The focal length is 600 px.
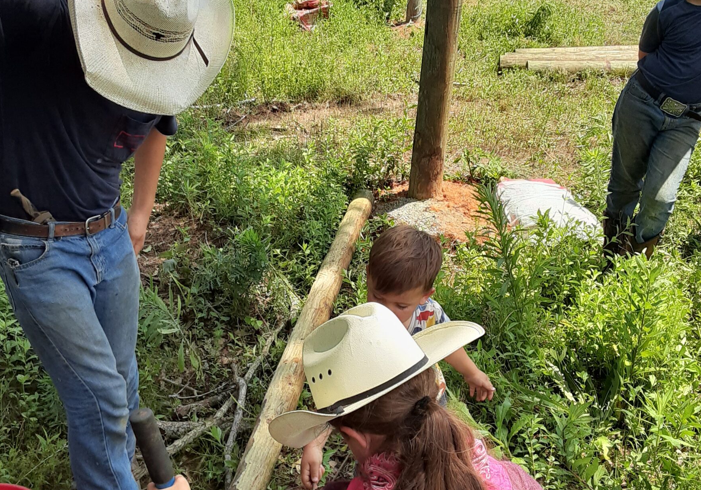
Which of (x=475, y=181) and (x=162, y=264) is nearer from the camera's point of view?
(x=162, y=264)

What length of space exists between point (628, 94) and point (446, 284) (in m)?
1.68

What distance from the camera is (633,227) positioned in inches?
159

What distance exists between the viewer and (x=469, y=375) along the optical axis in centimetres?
246

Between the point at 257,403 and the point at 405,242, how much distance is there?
1348mm

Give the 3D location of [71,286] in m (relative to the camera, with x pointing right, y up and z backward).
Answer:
(-0.93, -0.14, -2.02)

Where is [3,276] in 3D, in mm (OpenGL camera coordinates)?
(-1158, -104, -2030)

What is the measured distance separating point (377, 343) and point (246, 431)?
169cm

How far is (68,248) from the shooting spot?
203 centimetres

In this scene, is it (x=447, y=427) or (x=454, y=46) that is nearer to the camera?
(x=447, y=427)

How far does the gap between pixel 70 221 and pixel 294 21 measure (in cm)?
695

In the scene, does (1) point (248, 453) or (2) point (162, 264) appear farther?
(2) point (162, 264)

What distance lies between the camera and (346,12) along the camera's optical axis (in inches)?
339

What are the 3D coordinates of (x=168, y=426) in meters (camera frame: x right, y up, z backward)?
(-0.89, -0.89, -2.97)

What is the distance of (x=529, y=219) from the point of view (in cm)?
425

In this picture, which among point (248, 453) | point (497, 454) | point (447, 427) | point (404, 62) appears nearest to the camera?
point (447, 427)

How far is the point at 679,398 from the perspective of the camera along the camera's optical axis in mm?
2776

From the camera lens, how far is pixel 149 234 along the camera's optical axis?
4568mm

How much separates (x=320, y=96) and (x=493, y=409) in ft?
14.8

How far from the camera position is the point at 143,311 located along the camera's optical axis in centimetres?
337

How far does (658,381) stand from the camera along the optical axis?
296 cm

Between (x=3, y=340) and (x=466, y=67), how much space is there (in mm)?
6039

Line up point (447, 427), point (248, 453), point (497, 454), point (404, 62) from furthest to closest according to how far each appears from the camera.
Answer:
point (404, 62) → point (248, 453) → point (497, 454) → point (447, 427)
